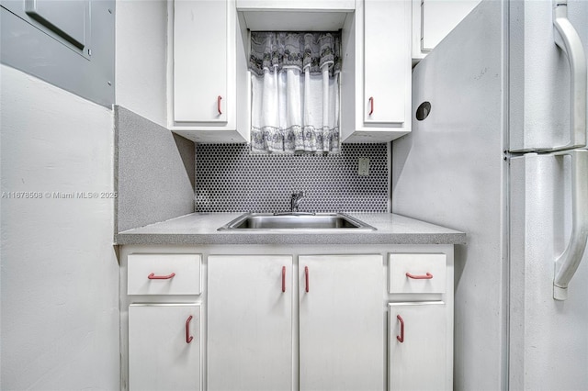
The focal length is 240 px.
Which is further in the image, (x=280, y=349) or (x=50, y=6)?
(x=280, y=349)

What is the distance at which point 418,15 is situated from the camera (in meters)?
1.35

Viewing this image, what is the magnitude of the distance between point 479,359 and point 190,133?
173cm

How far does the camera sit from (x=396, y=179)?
166 centimetres

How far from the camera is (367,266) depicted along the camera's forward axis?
1008 mm

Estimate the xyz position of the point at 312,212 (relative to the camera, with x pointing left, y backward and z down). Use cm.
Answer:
(-13, -171, 12)

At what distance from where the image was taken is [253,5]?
4.39ft

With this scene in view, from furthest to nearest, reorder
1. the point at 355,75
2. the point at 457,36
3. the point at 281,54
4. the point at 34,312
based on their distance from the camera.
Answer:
1. the point at 281,54
2. the point at 355,75
3. the point at 457,36
4. the point at 34,312

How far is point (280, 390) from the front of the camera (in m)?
1.00

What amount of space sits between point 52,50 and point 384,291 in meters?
1.38

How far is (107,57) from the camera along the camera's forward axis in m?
0.91

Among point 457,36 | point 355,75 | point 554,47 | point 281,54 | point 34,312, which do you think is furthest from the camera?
point 281,54

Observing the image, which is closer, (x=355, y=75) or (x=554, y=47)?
(x=554, y=47)

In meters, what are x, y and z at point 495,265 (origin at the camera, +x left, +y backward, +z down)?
(-0.73, -0.88, 0.26)

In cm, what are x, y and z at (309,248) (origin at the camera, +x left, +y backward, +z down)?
(-6, -101, 22)

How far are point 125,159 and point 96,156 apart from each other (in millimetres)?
118

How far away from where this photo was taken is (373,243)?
100 cm

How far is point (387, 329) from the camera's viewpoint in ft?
3.35

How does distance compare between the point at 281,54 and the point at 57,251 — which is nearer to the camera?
the point at 57,251

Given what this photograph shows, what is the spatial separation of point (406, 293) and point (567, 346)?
1.62 feet

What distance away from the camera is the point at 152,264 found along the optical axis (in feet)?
3.24

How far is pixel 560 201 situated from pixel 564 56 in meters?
0.46

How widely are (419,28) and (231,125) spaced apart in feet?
3.86
